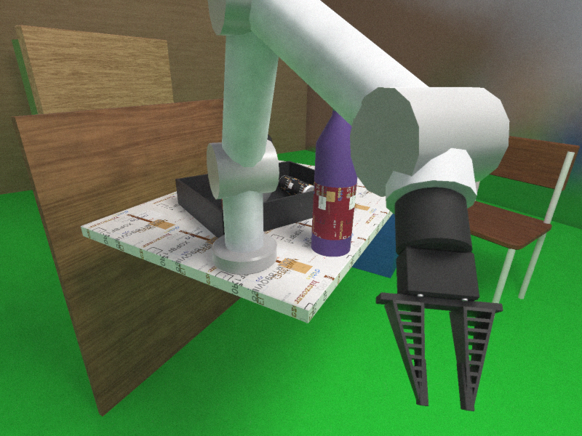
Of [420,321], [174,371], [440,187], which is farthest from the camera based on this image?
[174,371]

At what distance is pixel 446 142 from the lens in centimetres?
28.9

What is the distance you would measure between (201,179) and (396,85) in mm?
774

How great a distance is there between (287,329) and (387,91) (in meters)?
1.489

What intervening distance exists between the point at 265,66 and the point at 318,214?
1.051 feet

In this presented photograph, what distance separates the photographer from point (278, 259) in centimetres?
71.5

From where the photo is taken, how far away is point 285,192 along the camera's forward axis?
42.36 inches

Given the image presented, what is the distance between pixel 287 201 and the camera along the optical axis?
846 mm

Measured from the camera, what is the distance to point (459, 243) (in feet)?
0.882

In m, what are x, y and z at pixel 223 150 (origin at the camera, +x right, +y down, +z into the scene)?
(-0.115, -0.115, 0.585)

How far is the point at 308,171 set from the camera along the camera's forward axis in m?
1.100

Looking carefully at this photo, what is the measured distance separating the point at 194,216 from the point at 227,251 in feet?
0.896

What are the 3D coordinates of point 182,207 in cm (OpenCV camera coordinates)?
(-30.6, -3.0, 96.6)

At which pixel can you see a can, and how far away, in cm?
(294, 185), 102.5 cm

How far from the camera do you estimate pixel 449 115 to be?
29.1 cm

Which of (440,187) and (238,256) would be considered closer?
(440,187)

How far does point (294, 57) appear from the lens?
385mm

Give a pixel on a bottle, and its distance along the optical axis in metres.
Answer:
(333, 190), 0.668 metres

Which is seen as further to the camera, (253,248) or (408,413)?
(408,413)
